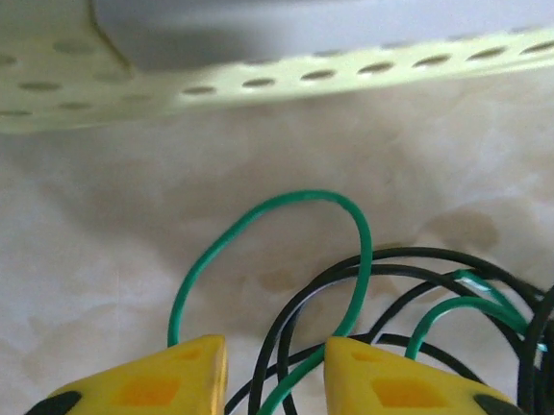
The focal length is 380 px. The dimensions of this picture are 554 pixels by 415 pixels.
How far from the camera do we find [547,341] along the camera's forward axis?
10.6 centimetres

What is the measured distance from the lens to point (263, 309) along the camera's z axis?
0.11 metres

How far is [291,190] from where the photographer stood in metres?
0.12

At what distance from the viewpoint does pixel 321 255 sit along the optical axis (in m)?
0.12

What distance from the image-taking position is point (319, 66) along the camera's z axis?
87 millimetres

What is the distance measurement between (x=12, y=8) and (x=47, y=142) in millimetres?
74

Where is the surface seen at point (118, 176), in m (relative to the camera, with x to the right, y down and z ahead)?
(-0.047, -0.009, 0.113)

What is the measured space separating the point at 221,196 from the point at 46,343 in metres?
0.07

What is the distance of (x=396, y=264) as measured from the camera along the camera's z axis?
0.12 meters

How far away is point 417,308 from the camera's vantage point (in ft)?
0.38

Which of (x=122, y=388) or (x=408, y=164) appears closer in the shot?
(x=122, y=388)

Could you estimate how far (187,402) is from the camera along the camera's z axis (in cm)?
6.1

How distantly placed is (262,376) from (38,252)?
0.08 m

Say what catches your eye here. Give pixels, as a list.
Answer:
- green cable (298, 197)

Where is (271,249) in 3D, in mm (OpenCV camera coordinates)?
(-2, 13, 115)

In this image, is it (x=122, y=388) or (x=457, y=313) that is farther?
(x=457, y=313)

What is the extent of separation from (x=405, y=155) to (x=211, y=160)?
2.36 inches
